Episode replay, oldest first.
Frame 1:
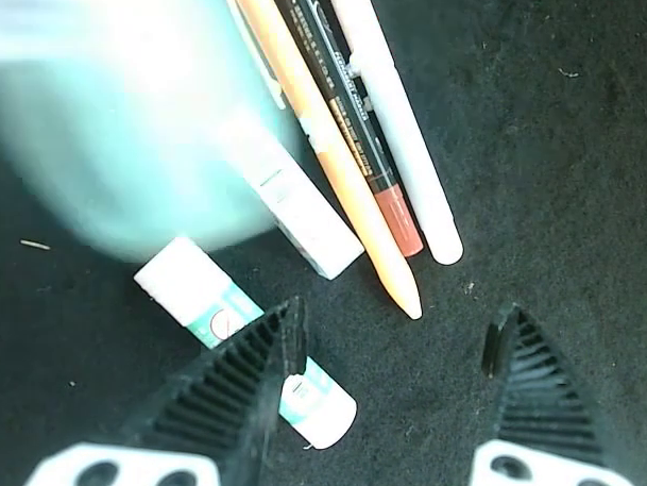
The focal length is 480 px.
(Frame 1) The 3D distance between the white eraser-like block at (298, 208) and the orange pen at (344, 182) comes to 2.1 centimeters.
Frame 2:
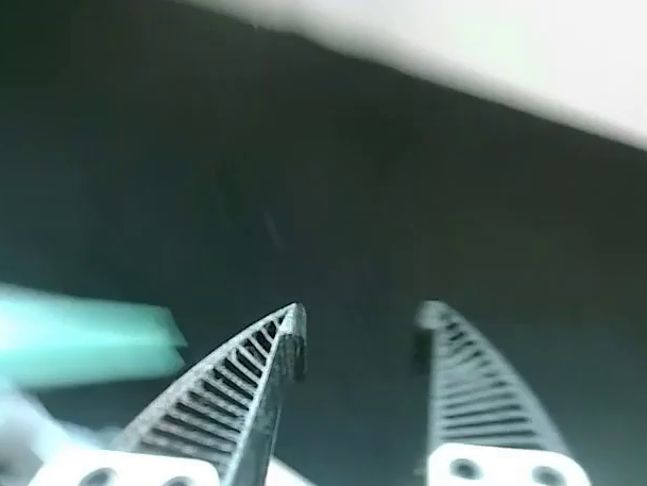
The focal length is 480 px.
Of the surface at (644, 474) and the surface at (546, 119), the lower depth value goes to the surface at (644, 474).
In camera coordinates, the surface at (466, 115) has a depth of 47.9 centimeters.
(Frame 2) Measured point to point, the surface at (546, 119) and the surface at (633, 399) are 26.9 centimeters apart.
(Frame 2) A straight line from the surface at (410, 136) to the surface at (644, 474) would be 32.3 centimeters long.
